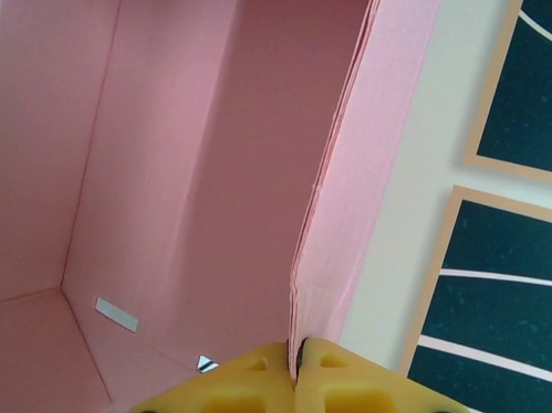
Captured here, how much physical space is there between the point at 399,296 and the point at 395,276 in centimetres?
2.0

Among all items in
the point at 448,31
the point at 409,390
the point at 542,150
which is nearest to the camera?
the point at 409,390

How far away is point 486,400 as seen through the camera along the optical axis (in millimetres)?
403

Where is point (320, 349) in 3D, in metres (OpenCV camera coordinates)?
(0.009, 0.028, 0.084)

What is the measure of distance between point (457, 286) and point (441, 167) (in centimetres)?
11.4

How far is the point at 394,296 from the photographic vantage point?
43.3 cm

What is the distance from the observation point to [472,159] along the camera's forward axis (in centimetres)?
40.2

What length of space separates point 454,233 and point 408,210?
0.155 ft

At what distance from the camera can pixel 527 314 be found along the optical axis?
1.272 ft

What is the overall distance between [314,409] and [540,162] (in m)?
0.396

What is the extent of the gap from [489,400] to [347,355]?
0.401m

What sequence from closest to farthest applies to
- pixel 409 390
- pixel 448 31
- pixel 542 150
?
pixel 409 390
pixel 542 150
pixel 448 31

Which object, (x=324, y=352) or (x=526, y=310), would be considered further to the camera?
(x=526, y=310)

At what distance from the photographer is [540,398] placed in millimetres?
385

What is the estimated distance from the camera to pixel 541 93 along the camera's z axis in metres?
0.378

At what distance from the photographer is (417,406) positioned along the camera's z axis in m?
0.063

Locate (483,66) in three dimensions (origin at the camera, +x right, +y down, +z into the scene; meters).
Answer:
(0.191, -0.129, 0.396)

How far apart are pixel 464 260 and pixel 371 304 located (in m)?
0.100

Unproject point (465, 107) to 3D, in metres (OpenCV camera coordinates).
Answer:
(0.177, -0.092, 0.403)

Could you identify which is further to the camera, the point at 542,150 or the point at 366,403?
the point at 542,150

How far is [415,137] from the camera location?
1.379ft

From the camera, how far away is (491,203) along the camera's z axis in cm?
39.7

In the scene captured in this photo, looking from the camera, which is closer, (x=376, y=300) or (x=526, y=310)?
(x=526, y=310)
